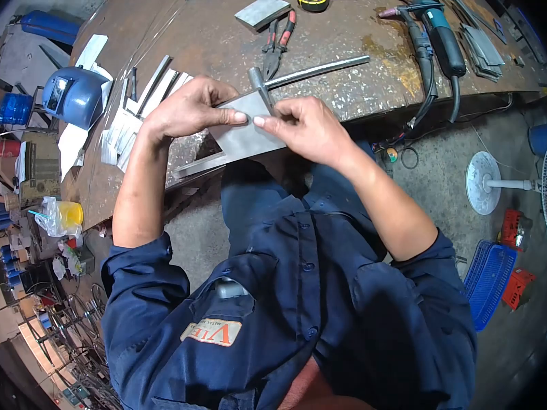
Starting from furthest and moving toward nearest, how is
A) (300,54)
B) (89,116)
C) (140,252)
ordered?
(89,116) → (300,54) → (140,252)

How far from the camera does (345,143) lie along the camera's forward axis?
242 millimetres

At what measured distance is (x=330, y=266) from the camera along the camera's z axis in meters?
0.285

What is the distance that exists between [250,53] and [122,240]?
0.417m

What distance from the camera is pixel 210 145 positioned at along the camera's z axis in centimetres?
38.9

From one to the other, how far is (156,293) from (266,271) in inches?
6.47

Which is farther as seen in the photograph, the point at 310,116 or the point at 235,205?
the point at 235,205

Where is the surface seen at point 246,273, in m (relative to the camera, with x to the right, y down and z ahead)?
(-0.036, 0.093, 0.275)

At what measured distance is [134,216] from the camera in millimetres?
255

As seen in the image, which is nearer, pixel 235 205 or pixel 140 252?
pixel 140 252

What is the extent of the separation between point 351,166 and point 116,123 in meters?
0.538

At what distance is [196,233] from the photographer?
117.4 centimetres

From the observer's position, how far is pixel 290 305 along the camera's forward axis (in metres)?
0.236

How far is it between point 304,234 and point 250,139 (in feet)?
0.588

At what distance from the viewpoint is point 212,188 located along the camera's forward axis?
112.7cm

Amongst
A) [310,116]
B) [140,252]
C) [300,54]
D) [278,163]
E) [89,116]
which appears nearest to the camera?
[310,116]

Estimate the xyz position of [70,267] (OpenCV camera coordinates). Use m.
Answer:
(-2.008, 0.641, 1.280)

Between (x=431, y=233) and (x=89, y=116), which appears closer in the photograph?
(x=431, y=233)

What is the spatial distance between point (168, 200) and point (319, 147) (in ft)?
3.733

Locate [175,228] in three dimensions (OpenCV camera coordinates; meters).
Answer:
(-0.604, 0.150, 1.203)

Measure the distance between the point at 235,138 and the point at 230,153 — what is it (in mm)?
31

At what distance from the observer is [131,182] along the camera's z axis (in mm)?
243

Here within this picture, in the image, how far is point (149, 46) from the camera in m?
0.397
